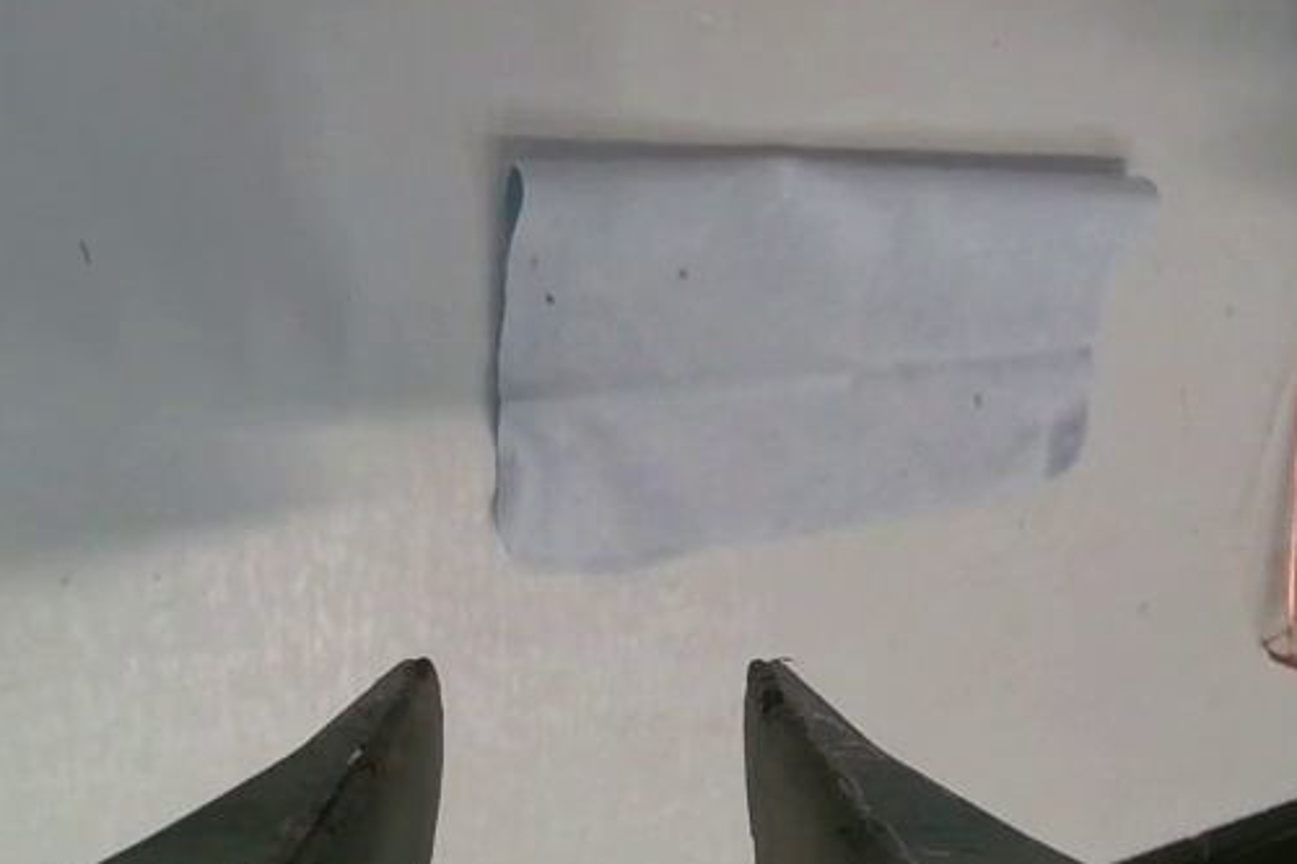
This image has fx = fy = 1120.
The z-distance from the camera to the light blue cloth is 8 inches.
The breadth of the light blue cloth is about 3 inches.
